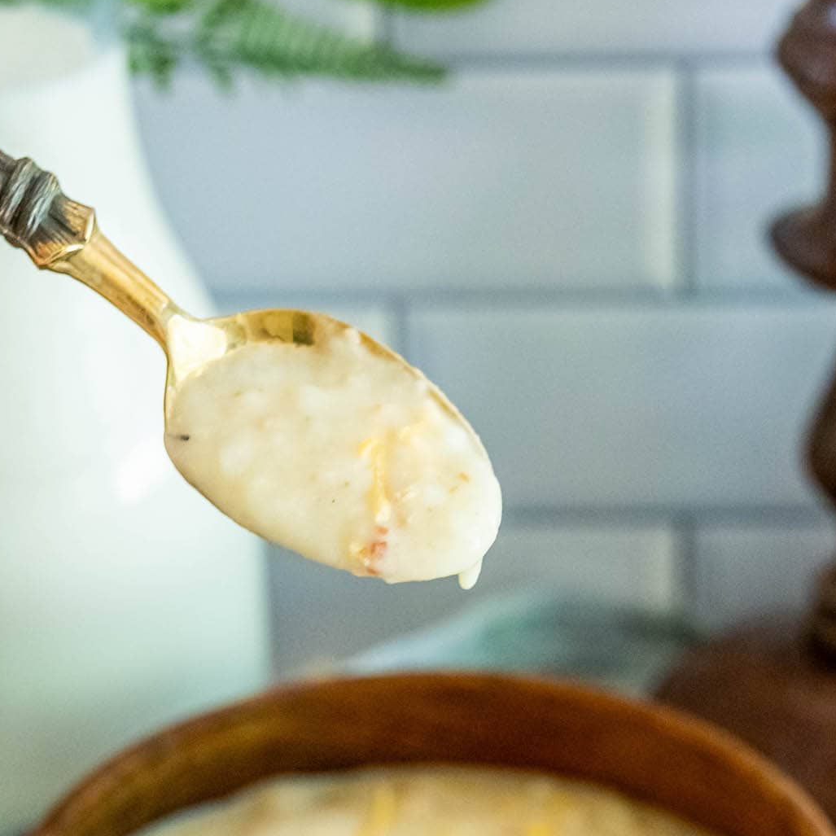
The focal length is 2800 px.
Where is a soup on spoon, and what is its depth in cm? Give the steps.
Position in the image: (330, 448)
Opposite edges: (168, 352), (493, 540)
Size in the image = sqrt((493 - 168)^2 + (540 - 352)^2) = 375 px
True size ≈ 5.1 cm
Distance = focal length * true size / size in the image = 2800 * 5.1 / 375 = 38.1 cm
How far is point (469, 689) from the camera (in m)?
0.506
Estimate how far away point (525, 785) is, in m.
0.512
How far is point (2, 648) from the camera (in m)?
0.499
